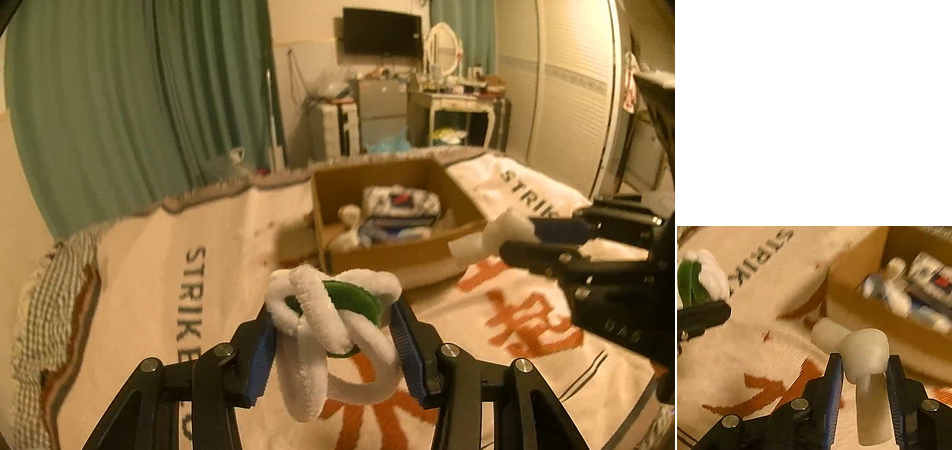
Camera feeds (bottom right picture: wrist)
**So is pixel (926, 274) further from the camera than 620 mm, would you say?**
nope

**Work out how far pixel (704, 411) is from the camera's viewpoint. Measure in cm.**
Somewhere near 27.3 cm.

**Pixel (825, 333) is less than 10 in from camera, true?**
yep

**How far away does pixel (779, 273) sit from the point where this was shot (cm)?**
It's roughly 42.3 cm from the lens.

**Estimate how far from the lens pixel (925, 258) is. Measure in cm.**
Looks like 29.0 cm.

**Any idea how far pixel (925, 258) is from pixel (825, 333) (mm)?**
243 mm or so.

